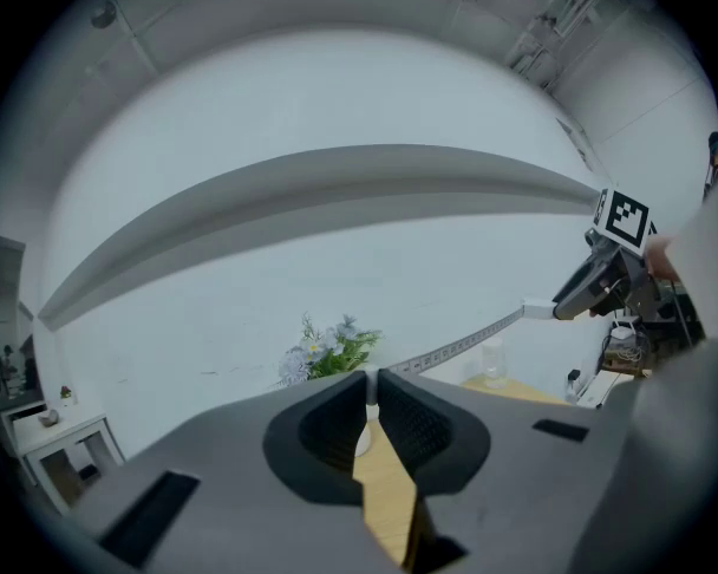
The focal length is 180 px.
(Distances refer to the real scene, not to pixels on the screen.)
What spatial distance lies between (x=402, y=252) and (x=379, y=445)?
0.535 meters

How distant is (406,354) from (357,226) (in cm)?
41.2

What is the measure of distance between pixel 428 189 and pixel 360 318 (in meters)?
0.499

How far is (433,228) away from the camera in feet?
1.785

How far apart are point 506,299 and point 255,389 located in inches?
35.25

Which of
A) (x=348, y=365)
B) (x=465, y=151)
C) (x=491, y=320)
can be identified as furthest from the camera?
(x=491, y=320)

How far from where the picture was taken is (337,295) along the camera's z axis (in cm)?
49.5

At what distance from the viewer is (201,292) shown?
459 millimetres

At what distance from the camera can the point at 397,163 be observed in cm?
46.0

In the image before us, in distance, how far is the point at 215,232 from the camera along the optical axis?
47.9 cm

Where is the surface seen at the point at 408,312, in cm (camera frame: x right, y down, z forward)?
(14.4, 7.5, 50.8)

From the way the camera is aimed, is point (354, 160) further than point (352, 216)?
No

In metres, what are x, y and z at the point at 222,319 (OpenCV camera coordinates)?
(-0.406, 0.097, 0.458)

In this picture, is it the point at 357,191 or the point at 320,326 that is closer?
the point at 320,326

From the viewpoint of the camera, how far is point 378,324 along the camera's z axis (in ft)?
1.631

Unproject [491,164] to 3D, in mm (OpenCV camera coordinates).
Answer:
(478, -447, 473)

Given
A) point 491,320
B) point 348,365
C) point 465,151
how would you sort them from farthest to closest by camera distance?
point 491,320, point 465,151, point 348,365

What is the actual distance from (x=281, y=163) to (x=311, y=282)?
1.055ft

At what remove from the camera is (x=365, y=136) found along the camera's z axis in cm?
36.9

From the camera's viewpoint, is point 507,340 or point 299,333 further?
point 507,340

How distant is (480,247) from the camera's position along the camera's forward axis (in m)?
0.557

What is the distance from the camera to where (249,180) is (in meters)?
0.390

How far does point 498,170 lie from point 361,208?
0.583 m
